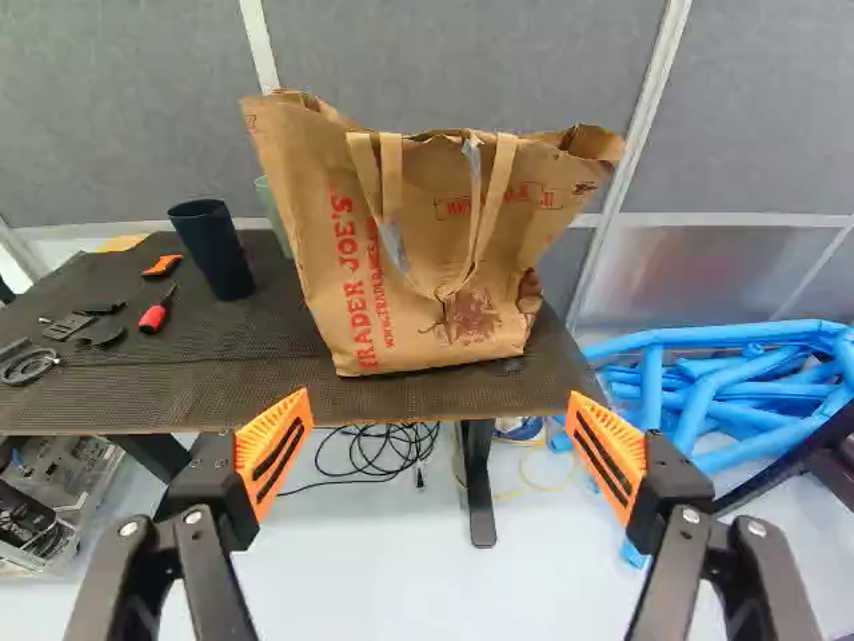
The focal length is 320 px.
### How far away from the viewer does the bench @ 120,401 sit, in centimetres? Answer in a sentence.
The bench @ 120,401 has a depth from the camera of 43.0 centimetres.

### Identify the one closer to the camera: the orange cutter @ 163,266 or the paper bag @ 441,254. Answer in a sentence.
Measured from the camera, the closer of the orange cutter @ 163,266 and the paper bag @ 441,254 is the paper bag.

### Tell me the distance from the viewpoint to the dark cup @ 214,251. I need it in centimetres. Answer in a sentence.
The dark cup @ 214,251 lies at roughly 54.4 centimetres from the camera.

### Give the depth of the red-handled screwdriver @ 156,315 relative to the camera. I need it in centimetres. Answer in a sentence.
In camera coordinates, the red-handled screwdriver @ 156,315 has a depth of 54.4 centimetres.

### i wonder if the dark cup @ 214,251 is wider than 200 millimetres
No

